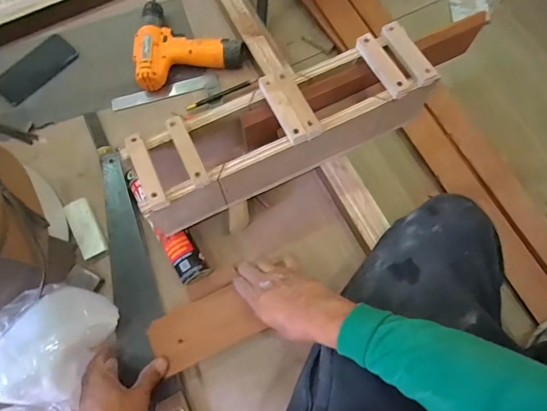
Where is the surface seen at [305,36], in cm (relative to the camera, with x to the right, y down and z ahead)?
(9.4, -50.1, 113.7)

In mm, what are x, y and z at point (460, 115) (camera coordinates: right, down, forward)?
(494, -238, 1011)

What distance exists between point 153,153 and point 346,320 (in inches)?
12.53

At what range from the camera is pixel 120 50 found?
0.723 m

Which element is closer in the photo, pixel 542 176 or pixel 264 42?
pixel 264 42

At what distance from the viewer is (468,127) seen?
39.20 inches

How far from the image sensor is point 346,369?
1.441 ft

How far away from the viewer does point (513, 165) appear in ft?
3.306

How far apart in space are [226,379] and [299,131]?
38.0cm

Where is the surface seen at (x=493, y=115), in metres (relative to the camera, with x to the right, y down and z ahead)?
(0.586, -0.238, 1.020)

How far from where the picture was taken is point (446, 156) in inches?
38.08

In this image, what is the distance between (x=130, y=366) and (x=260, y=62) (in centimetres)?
52.9

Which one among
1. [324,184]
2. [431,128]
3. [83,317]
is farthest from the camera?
[431,128]

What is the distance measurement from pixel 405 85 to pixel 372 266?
0.803ft

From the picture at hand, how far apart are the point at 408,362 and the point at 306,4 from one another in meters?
1.054

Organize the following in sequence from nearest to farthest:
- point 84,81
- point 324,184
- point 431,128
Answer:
point 324,184 < point 84,81 < point 431,128

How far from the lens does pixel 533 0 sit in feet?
3.665

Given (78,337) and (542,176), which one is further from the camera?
(542,176)

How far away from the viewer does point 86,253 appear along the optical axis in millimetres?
613

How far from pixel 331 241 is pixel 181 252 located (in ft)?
0.786

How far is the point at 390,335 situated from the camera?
38.8cm

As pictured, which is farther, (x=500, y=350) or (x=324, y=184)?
(x=324, y=184)

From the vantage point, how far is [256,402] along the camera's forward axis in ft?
1.837
